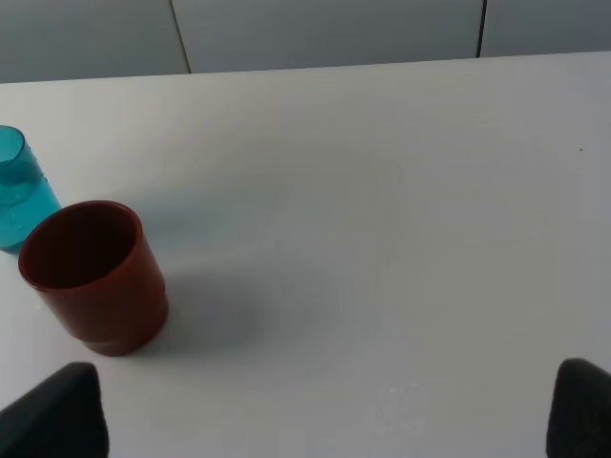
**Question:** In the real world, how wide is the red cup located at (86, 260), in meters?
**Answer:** 0.07m

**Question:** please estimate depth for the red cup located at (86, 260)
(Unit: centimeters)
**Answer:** 40cm

